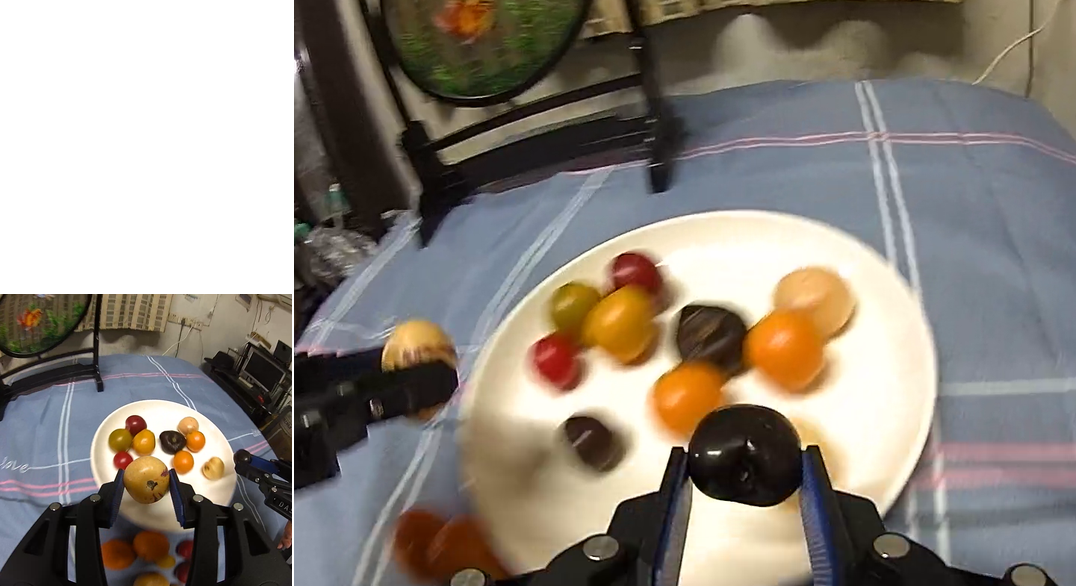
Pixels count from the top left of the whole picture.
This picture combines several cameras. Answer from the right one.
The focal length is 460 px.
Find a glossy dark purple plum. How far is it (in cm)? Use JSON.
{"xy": [743, 454], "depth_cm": 11.5}
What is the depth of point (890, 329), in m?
0.230
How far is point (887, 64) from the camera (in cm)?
87.8
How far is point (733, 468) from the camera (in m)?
0.114
